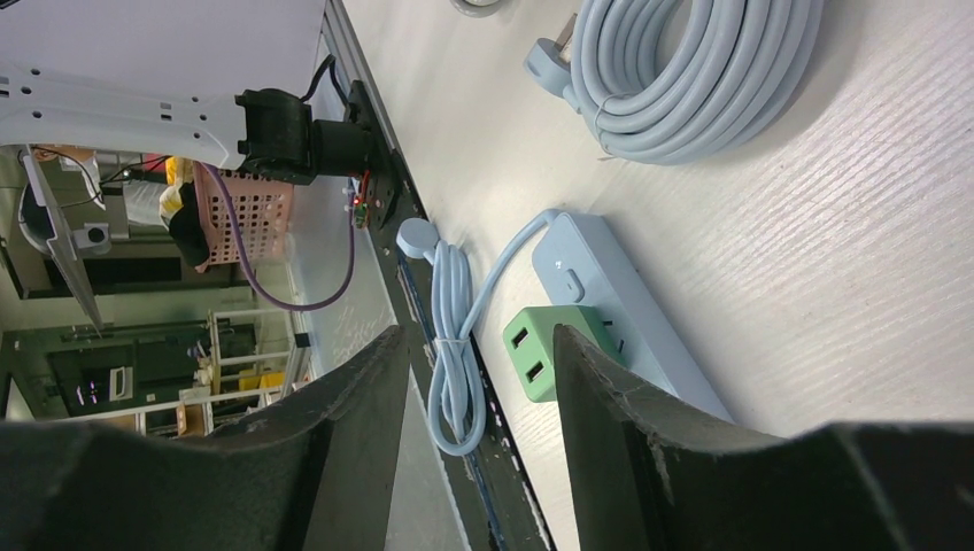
1. If the wrist camera were remounted upside down, on which side of the gripper would the pale blue power strip seen at (x=582, y=266) show up in its photos, right or left?
left
2. Which way, left or right, would I slide the gripper in a photo edit to move it away from the pale blue power strip seen at (x=582, y=266)?
left
